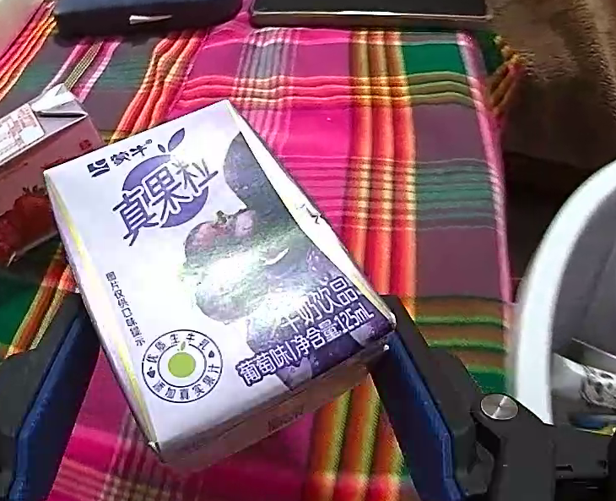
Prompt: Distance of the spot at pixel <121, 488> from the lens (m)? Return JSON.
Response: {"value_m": 0.160}

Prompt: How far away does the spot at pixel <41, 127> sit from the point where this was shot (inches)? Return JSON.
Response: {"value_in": 7.7}

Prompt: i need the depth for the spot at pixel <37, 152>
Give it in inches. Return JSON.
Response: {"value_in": 7.6}

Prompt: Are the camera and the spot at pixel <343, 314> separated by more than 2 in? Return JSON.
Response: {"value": true}

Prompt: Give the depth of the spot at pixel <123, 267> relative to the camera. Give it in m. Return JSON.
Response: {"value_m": 0.098}

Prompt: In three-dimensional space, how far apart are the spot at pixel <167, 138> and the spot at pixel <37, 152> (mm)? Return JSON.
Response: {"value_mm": 113}

